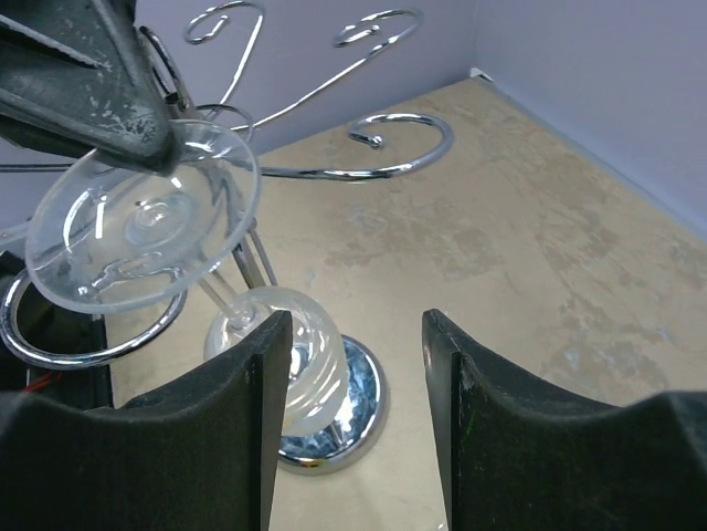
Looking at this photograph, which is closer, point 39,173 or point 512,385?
point 512,385

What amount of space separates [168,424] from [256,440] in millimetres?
47

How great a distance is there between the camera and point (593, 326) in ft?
1.54

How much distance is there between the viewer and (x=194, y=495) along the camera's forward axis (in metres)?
0.07

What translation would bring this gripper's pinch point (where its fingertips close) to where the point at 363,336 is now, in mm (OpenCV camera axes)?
(5, 58, 344)

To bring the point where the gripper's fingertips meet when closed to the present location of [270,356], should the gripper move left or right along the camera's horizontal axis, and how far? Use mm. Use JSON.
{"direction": "left", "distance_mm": 22}

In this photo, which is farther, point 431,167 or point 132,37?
point 431,167

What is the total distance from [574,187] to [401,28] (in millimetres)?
395

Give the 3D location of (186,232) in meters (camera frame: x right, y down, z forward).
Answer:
(-0.051, -0.011, 0.127)

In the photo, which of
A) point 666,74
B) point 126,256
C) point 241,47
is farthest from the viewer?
point 241,47

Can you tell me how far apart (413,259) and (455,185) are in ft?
0.50

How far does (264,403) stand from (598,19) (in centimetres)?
68.4

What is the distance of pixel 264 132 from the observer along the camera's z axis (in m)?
0.75

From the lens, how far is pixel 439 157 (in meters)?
0.66

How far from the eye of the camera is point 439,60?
80.5 cm

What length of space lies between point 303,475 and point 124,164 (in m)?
0.35

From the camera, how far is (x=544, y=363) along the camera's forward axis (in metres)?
0.45

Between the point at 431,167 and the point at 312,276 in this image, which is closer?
the point at 312,276

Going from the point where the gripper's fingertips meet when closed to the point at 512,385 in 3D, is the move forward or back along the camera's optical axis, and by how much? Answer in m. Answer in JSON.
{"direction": "back", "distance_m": 0.067}

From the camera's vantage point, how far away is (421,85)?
0.82 meters

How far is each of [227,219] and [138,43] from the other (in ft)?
0.25

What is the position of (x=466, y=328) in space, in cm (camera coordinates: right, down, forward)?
(11.8, 6.3, 48.5)

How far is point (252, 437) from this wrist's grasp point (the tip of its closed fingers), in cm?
6.4

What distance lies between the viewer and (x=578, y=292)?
0.50 metres

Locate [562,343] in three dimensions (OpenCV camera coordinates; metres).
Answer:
(0.216, 0.077, 0.460)

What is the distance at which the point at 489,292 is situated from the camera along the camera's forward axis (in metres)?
0.51

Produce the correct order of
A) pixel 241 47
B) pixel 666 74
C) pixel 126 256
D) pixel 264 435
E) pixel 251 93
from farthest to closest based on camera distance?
pixel 251 93 > pixel 241 47 > pixel 666 74 > pixel 126 256 > pixel 264 435
